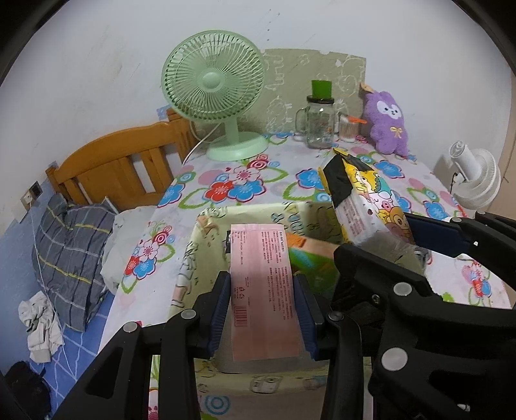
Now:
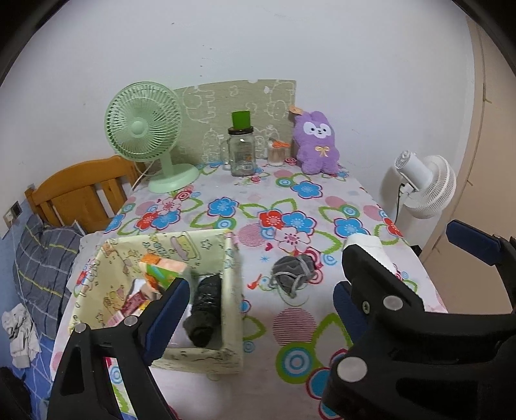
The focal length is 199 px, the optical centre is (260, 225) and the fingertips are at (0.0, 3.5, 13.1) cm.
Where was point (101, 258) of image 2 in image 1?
[199, 239]
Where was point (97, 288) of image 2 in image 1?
[196, 287]
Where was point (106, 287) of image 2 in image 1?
[206, 283]
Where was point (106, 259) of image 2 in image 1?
[204, 241]
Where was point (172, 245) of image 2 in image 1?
[315, 218]
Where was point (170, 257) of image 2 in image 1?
[306, 234]
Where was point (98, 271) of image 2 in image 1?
[196, 260]
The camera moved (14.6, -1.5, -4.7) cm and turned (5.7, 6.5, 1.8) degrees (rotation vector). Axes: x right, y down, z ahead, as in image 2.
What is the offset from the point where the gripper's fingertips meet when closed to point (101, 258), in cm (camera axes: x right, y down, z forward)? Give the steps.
Same point in image 1: (199, 239)
Lens distortion: too large to triangulate
Estimated depth ≈ 20.5 cm
Right of the camera ≈ -21.7 cm
Down from the camera ≈ 4.5 cm
From the fingertips = (right, down, depth) - fingertips = (-21.7, 4.5, 20.5) - (0.0, 3.5, 13.1) = (-21.7, 1.0, 7.4) cm
Would the fingertips close on that exact spot? no
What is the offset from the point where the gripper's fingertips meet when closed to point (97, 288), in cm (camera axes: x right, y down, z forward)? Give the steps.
Same point in image 1: (196, 287)
Lens distortion: too large to triangulate
Estimated depth ≈ 18.3 cm
Right of the camera ≈ -21.1 cm
Down from the camera ≈ 8.1 cm
From the fingertips = (right, down, depth) - fingertips = (-21.1, 8.1, 18.3) - (0.0, 3.5, 13.1) = (-21.1, 4.6, 5.2) cm
Would the fingertips close on that exact spot? no
